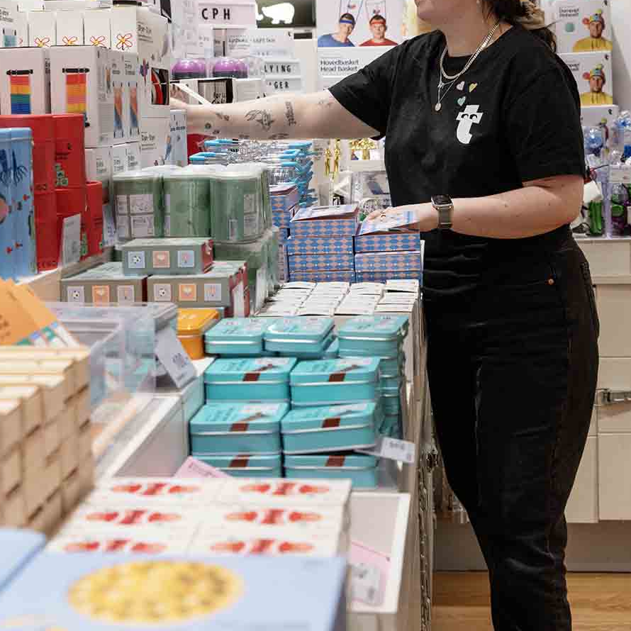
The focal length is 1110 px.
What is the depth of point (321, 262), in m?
3.193
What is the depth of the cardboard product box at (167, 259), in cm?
248.2
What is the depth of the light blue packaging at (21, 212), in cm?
220.9
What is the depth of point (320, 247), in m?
3.191
